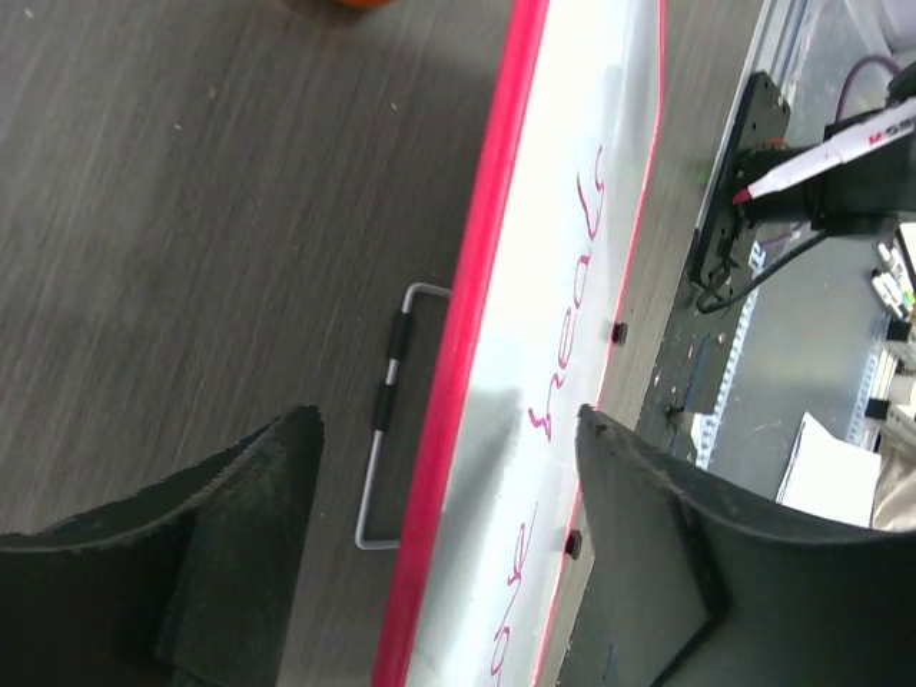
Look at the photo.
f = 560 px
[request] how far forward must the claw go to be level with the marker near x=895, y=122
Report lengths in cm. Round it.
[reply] 9 cm
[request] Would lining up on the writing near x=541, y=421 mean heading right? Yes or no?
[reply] yes
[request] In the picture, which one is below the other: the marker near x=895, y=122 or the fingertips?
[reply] the fingertips
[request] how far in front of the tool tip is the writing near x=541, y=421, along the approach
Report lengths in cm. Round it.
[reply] 2 cm
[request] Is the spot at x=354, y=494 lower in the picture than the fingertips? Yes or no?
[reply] yes
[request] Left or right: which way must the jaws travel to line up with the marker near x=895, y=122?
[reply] right
